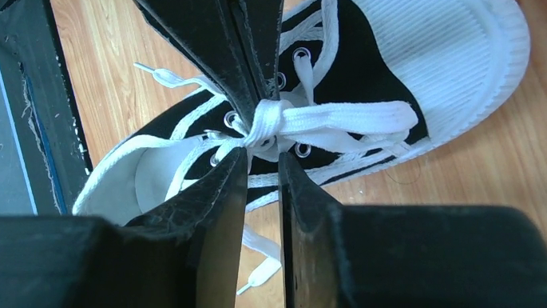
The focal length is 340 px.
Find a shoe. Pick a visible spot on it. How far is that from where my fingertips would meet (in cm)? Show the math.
Where the fingertips would meet: at (261, 157), depth ≈ 14.9 cm
Shoe: at (404, 47), depth ≈ 13.7 cm
Ahead = object depth - fingertip depth = 13.7 - 14.9 = -1.2 cm
Right of the fingertips ≈ 5.8 cm
Down from the fingertips ≈ -4.5 cm
Straight-line distance = √(ahead² + right² + down²) = √((-1.2)² + 5.8² + (-4.5)²) = 7.4 cm
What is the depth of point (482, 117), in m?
0.135
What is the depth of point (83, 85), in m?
0.328
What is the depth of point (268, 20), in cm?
10.6
